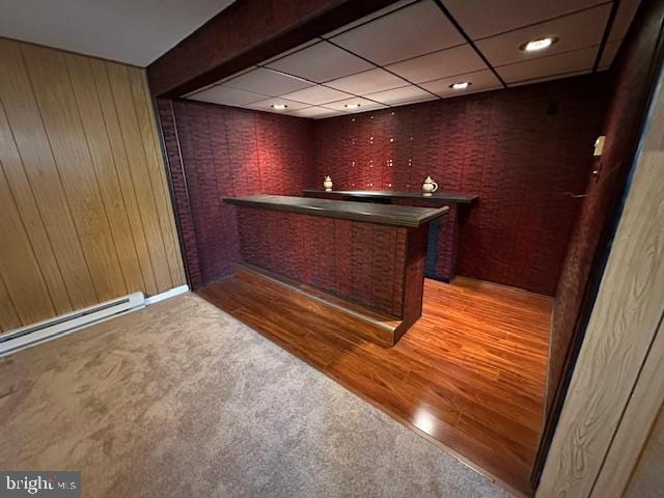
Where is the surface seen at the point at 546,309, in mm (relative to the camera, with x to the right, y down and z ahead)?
(2159, 612, 2641)

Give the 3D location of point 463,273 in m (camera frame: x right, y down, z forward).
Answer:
(1.71, 0.32, 3.41)

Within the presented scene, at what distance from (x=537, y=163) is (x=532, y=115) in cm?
48

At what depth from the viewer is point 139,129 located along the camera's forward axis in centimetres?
259

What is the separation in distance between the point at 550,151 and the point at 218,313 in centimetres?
372

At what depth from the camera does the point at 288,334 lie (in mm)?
2307

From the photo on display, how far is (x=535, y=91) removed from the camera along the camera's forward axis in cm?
259

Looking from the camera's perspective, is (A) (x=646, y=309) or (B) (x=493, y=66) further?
(B) (x=493, y=66)

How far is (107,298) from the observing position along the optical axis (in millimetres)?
2615

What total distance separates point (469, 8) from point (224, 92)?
2365 millimetres

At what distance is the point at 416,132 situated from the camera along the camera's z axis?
3408 mm

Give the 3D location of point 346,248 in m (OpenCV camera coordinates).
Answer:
(0.12, 0.00, 2.33)

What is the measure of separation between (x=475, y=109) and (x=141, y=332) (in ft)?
13.5

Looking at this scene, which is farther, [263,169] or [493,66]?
[263,169]

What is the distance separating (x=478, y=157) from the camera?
9.91ft

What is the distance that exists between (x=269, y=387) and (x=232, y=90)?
2771 mm

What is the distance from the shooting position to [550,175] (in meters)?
2.66

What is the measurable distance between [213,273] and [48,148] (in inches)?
75.8

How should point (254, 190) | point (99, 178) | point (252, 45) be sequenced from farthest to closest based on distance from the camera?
1. point (254, 190)
2. point (99, 178)
3. point (252, 45)

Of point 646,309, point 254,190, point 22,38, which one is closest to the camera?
point 646,309

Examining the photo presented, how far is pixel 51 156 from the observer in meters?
2.16

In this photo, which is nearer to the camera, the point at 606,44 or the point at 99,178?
the point at 606,44

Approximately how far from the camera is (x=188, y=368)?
1.92 metres
